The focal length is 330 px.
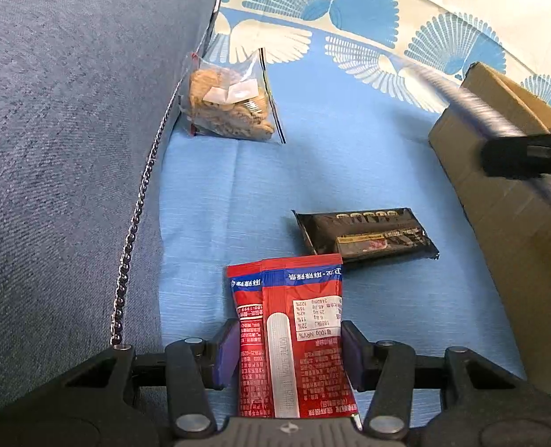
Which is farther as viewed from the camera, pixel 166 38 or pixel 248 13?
pixel 248 13

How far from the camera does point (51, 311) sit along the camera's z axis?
0.246 ft

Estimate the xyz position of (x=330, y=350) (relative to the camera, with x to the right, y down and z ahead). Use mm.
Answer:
(25, 59, 142)

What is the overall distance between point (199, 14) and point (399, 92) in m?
0.335

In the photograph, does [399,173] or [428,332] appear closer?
[428,332]

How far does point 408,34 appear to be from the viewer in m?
0.499

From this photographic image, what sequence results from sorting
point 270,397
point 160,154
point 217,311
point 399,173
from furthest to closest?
point 399,173, point 160,154, point 217,311, point 270,397

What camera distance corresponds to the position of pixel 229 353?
11.4cm

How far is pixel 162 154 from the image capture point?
244mm

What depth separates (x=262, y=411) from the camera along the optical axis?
12.9cm

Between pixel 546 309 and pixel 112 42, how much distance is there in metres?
0.325

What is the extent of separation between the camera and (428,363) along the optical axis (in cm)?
8.5

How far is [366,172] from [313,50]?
1.033ft

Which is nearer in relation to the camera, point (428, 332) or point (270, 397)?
point (270, 397)

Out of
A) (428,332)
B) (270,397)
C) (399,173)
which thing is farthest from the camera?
(399,173)

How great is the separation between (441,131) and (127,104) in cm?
36.1

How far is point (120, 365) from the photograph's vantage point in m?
0.077

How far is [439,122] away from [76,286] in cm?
41.5

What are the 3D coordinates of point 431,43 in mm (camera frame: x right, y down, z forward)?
(292, -355, 511)

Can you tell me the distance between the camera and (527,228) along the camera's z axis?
21.9 cm

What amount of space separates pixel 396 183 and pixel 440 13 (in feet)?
1.461

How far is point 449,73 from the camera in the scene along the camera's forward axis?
551 millimetres

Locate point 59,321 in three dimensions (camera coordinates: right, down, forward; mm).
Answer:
(-65, 28, 79)
